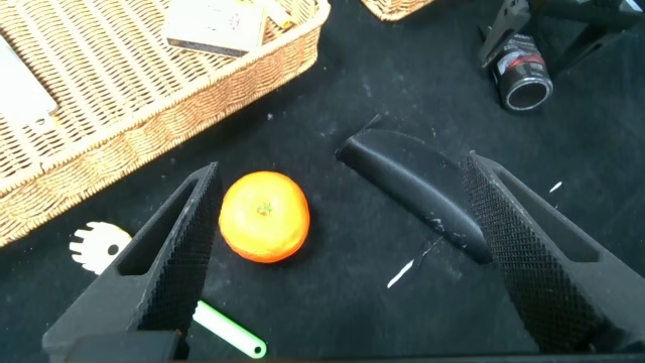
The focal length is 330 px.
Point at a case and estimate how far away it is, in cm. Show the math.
Location: (418, 192)
Opposite edges: (410, 210), (446, 160)
Size in pixels = √((446 - 410)² + (210 - 160)²) = 62 px
Actual size ≈ 6.0 cm
Distance from the camera = focal length × actual size / size in pixels = 330 × 6.0 / 62 = 31.9 cm
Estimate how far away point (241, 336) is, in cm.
25.7
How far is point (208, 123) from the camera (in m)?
0.316
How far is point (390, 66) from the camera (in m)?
0.378
